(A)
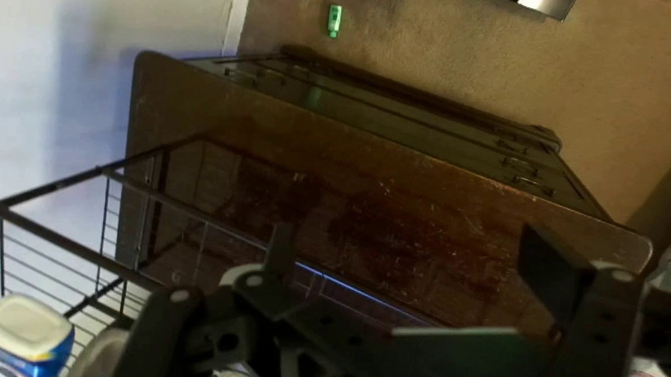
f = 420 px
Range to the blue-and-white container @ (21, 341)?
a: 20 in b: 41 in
a
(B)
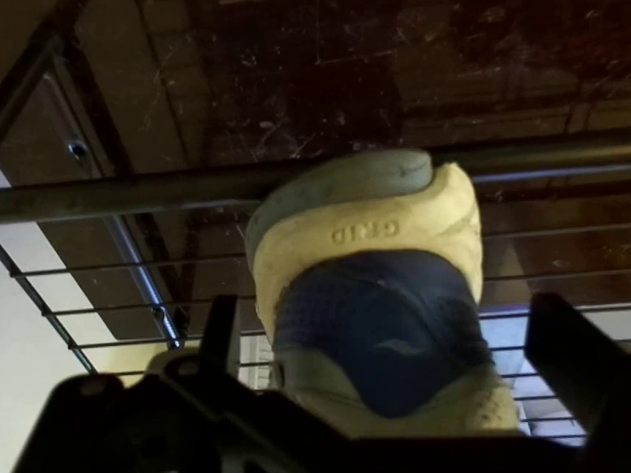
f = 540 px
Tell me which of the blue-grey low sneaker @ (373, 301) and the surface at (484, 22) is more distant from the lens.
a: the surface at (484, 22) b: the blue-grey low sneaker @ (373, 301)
a
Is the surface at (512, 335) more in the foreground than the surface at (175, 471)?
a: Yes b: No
b
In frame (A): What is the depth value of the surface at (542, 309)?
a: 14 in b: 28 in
b
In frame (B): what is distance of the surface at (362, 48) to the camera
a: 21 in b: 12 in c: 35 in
b
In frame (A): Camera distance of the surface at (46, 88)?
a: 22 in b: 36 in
b
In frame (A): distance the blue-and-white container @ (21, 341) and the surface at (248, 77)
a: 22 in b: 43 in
a
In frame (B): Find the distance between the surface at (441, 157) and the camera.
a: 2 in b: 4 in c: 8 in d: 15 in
c
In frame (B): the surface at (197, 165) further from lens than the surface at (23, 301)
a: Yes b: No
b
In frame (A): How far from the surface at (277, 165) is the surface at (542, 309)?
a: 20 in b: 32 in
a
